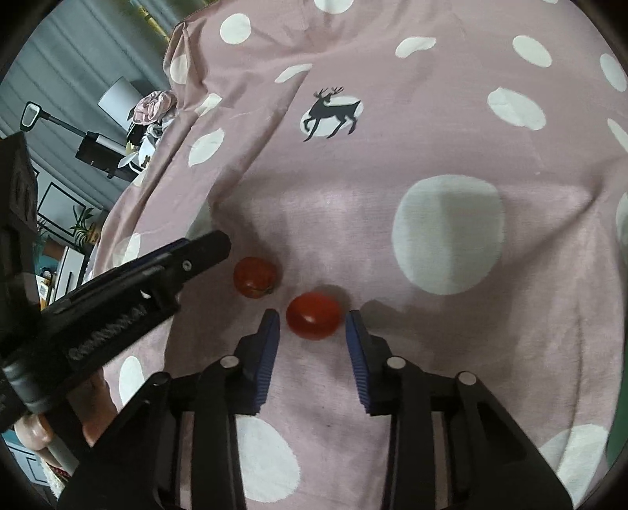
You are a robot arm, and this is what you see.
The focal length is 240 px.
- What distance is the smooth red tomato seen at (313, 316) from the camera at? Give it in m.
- approximately 0.116 m
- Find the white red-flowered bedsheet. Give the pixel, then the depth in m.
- I can't find the white red-flowered bedsheet in this picture.
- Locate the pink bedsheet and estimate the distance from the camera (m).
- (393, 164), 0.160 m
